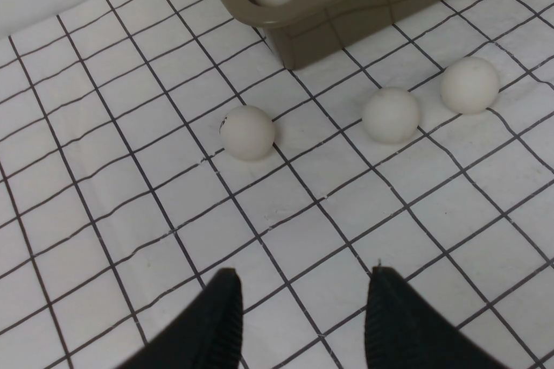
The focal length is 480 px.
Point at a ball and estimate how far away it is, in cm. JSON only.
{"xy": [471, 84], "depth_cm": 33.9}
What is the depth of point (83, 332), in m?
0.315
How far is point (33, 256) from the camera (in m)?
0.345
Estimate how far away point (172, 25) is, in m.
0.439
